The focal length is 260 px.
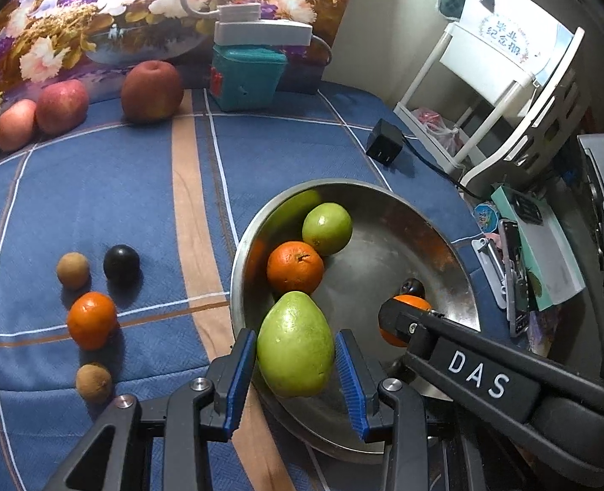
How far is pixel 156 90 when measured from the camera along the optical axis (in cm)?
20.6

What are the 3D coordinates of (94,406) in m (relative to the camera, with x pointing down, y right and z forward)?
(0.098, -0.131, 0.099)

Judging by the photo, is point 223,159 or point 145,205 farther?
point 223,159

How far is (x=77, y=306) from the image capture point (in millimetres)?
104

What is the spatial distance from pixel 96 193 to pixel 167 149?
8.3 centimetres

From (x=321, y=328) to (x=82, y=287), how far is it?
6.58 inches

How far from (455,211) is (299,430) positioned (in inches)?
14.55

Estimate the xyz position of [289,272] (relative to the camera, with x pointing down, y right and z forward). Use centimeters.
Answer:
(1.8, -0.8, 16.7)

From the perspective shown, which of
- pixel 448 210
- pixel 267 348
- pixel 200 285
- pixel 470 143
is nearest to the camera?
pixel 267 348

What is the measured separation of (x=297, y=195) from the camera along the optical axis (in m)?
0.201

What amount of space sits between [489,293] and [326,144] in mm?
298

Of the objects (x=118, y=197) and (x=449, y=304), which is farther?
(x=449, y=304)

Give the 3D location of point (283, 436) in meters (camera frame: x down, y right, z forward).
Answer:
(0.122, -0.011, 0.133)

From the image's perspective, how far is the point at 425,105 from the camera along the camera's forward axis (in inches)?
22.06

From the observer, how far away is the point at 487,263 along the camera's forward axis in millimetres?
314

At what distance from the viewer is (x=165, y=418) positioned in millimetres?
53

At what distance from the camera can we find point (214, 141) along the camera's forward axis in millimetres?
248

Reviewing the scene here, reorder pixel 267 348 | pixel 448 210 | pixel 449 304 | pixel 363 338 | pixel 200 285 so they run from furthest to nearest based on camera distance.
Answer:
pixel 448 210
pixel 449 304
pixel 363 338
pixel 200 285
pixel 267 348

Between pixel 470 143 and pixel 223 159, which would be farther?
pixel 470 143

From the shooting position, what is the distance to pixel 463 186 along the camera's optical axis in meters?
0.390

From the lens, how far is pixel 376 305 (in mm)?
212

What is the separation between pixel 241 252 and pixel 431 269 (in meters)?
0.196

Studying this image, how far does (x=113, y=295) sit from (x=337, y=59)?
20.97 inches
